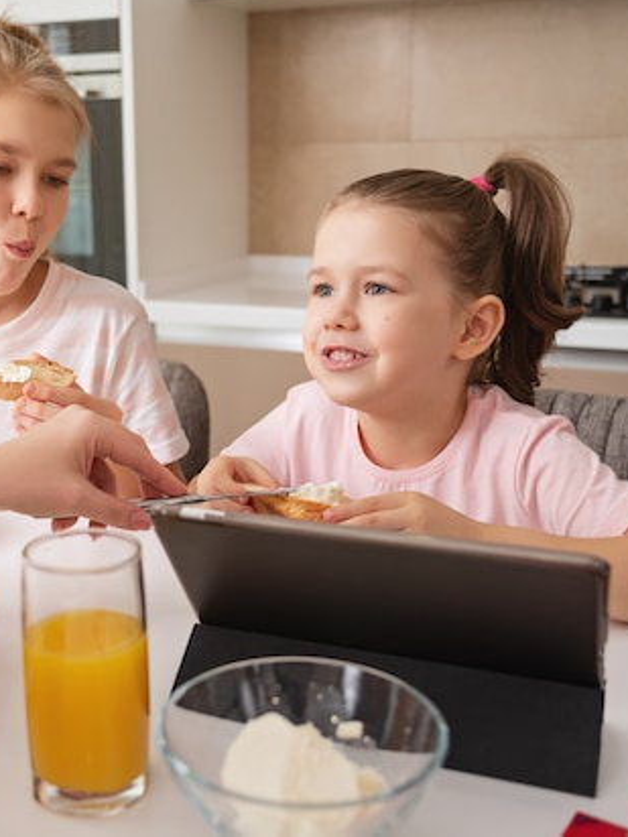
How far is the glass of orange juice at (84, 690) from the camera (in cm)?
75.3
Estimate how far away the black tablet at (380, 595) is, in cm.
81.4
